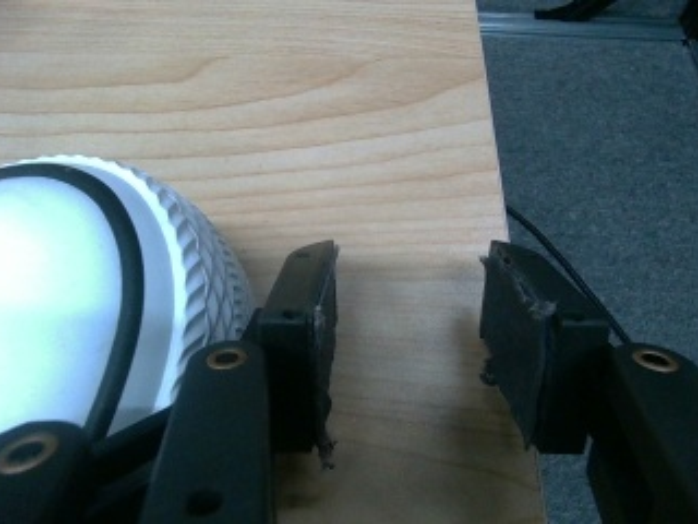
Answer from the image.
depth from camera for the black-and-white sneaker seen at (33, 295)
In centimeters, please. Roughly 7.3 centimeters
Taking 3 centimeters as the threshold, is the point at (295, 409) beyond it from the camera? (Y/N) Y
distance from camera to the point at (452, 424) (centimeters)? Roughly 10.3 centimeters
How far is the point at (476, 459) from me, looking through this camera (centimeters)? Roughly 9.9 centimeters
